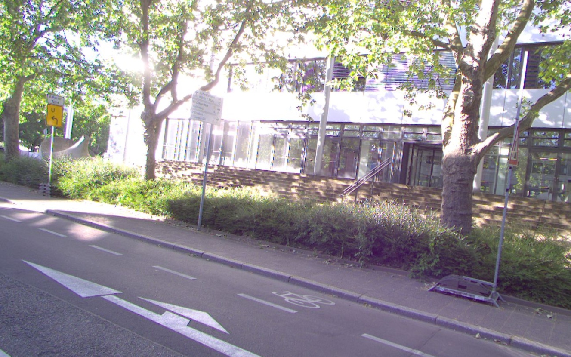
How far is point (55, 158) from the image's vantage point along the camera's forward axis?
18.7 metres

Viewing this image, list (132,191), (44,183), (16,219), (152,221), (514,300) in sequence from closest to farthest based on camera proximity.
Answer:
1. (514,300)
2. (16,219)
3. (152,221)
4. (132,191)
5. (44,183)

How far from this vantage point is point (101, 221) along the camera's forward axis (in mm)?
11536

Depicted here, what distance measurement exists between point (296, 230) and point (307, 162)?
22542 mm

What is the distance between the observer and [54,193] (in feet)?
52.2

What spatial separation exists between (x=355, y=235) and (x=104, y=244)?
5.12 m

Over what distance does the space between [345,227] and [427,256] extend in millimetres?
1968

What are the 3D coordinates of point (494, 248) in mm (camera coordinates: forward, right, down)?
(7991, 4129, 1333)

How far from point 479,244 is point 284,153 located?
22.4m

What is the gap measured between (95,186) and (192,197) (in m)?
4.48

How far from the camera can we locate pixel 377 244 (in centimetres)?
874

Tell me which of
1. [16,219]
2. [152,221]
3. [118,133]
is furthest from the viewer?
[118,133]

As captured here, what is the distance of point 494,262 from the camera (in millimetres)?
7375

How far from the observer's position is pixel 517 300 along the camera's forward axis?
6882mm

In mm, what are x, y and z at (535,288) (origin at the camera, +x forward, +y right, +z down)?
(6839, 4285, 1814)

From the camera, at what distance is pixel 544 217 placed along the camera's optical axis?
42.9 feet

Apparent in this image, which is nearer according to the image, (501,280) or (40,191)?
(501,280)

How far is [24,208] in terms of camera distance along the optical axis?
13.2 m

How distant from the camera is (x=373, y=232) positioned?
28.5 feet

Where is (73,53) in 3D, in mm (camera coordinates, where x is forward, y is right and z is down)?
(22182, -10315, -5870)

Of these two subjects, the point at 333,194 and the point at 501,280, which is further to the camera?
the point at 333,194

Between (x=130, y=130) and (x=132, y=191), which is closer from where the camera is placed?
(x=132, y=191)

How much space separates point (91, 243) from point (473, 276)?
7.46m
